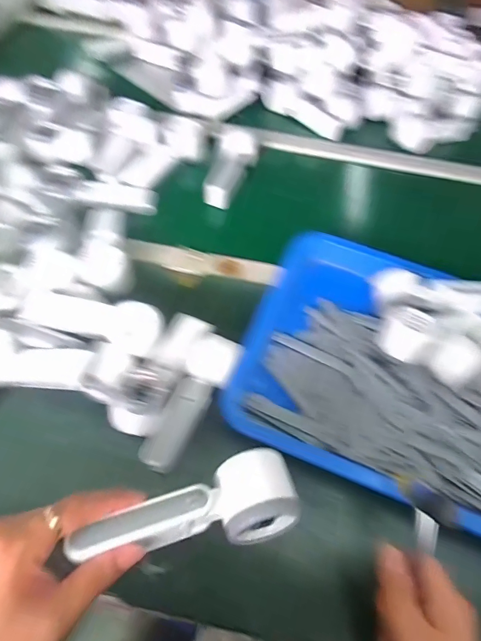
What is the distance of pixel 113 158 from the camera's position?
718 millimetres

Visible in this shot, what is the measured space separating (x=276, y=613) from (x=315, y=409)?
0.699 feet

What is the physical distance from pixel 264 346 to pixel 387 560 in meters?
0.262

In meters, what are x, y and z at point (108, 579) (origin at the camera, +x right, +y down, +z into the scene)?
(-0.087, 0.172, 0.267)

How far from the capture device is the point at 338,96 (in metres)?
0.838

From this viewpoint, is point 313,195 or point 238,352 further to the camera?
point 313,195

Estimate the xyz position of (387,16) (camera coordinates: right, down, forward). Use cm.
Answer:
(30.0, -62.1, 82.5)

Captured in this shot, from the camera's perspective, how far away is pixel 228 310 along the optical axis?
677mm

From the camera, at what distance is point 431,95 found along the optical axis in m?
0.862

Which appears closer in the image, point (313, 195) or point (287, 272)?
point (287, 272)

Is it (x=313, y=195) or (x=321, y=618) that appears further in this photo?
(x=313, y=195)

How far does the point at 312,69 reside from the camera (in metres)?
0.831

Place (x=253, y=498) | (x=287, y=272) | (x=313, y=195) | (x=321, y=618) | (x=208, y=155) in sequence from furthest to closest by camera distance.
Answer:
1. (x=313, y=195)
2. (x=208, y=155)
3. (x=287, y=272)
4. (x=321, y=618)
5. (x=253, y=498)

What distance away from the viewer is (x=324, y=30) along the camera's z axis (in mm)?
817

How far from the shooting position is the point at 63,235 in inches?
22.50

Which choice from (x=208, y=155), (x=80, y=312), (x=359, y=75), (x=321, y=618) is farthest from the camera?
(x=359, y=75)

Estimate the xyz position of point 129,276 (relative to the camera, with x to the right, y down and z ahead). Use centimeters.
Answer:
(-15.9, -6.2, 57.9)

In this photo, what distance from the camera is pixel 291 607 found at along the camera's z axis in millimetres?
412

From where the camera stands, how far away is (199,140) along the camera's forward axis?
29.30 inches

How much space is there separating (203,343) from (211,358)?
2.0 centimetres

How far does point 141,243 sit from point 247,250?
0.482 m

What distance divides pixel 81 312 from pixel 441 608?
0.454m

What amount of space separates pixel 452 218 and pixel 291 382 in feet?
4.758
